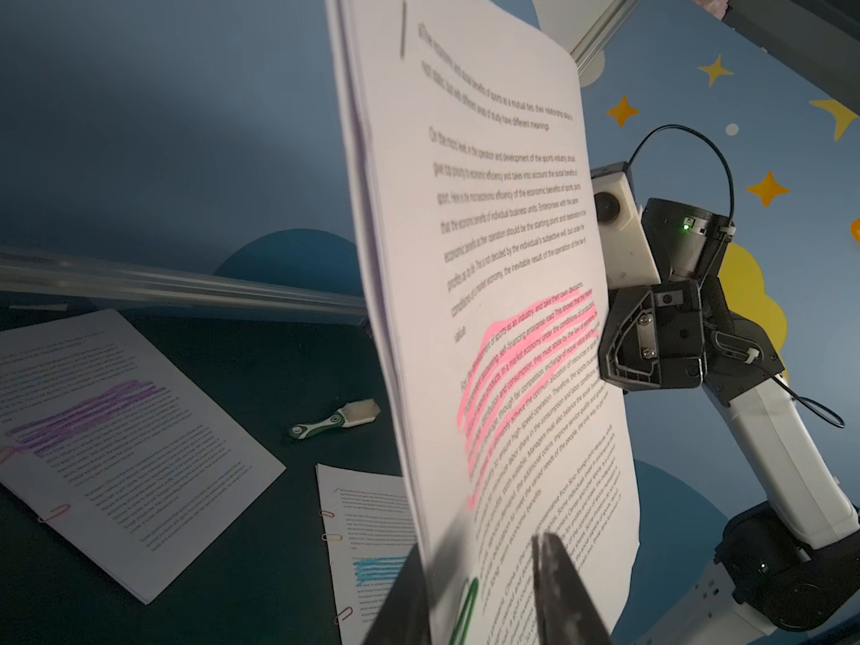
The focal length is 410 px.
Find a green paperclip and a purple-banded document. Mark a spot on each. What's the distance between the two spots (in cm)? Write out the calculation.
Green paperclip: at (465, 607), depth ≈ 10.1 cm
Purple-banded document: at (96, 440), depth ≈ 40.8 cm
Difference in the image plane ≈ 38.9 cm
Depth difference = 40.8 − 10.1 = 30.7 cm
Distance = √(difference in the image plane² + depth difference²) = √(38.9² + 30.7²) = 49.6 cm
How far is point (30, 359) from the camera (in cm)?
41.6
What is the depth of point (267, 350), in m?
0.673
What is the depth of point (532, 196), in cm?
15.8
